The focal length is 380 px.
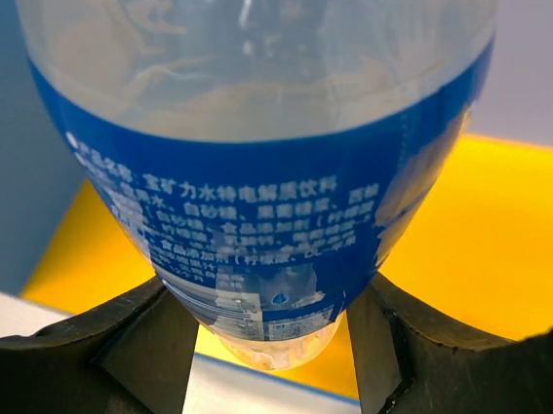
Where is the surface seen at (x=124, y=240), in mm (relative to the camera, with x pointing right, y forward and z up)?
(-112, 284, -24)

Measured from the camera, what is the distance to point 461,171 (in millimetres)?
274

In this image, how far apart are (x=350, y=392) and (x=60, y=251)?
22.5 cm

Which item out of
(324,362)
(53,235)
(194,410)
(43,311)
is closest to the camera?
(324,362)

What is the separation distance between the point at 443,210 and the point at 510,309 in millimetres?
75

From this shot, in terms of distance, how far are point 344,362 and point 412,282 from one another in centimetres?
6.7

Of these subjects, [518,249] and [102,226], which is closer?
[518,249]

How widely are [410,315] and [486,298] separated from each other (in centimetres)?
18.6

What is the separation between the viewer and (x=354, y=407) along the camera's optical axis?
0.452 m

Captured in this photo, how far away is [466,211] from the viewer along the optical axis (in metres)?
0.260

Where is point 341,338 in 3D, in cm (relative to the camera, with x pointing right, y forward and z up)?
(4.0, 23.4, -8.1)

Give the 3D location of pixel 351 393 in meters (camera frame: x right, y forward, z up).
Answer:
(0.044, 0.220, -0.109)

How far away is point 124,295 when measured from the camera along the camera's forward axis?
0.321 feet

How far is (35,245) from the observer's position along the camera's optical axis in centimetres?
27.7

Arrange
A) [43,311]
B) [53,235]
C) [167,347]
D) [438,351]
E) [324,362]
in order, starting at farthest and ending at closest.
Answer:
[43,311]
[53,235]
[324,362]
[167,347]
[438,351]

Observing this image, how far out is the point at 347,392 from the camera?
8.68 inches

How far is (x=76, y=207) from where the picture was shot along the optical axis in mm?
299

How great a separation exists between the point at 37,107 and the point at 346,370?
0.846 feet

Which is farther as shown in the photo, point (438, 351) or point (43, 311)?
point (43, 311)

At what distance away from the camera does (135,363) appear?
8.3 centimetres

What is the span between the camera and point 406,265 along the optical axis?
249 millimetres

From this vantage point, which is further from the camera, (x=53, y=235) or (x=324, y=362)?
(x=53, y=235)

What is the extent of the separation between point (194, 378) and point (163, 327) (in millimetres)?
439
